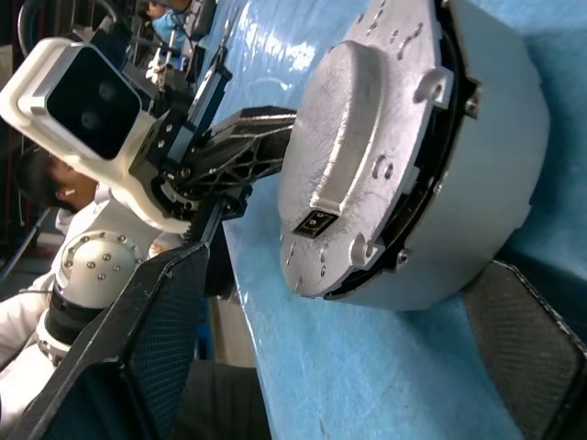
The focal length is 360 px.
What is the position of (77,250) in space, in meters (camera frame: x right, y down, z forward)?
(-0.136, 0.019, 0.230)

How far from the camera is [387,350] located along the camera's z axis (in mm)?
126

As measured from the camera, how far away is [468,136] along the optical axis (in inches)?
2.71

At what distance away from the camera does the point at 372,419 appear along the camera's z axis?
4.93 inches

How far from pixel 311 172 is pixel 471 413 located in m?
0.075

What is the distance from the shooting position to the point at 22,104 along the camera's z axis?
5.71 inches

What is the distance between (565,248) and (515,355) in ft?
0.105

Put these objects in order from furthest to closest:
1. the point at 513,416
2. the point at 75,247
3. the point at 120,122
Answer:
the point at 75,247 → the point at 120,122 → the point at 513,416

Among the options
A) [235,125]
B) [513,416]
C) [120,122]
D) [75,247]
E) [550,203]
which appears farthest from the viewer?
[75,247]

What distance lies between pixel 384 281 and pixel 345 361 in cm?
7.6

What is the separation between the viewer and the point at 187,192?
184mm

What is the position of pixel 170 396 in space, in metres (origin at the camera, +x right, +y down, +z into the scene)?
(-0.023, 0.034, 0.070)

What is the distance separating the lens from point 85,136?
0.524 feet

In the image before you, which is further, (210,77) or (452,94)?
(210,77)

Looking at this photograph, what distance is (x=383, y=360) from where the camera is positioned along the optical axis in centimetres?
12.6

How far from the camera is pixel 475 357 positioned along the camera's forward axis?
0.096m

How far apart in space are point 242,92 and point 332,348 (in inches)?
13.12

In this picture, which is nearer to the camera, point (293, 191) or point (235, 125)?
point (293, 191)

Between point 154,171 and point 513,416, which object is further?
point 154,171

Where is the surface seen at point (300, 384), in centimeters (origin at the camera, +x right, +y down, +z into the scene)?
(0.5, 7.8, 17.2)

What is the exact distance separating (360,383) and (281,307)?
0.080m

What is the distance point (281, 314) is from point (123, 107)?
134 mm

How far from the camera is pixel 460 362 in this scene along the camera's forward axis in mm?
99
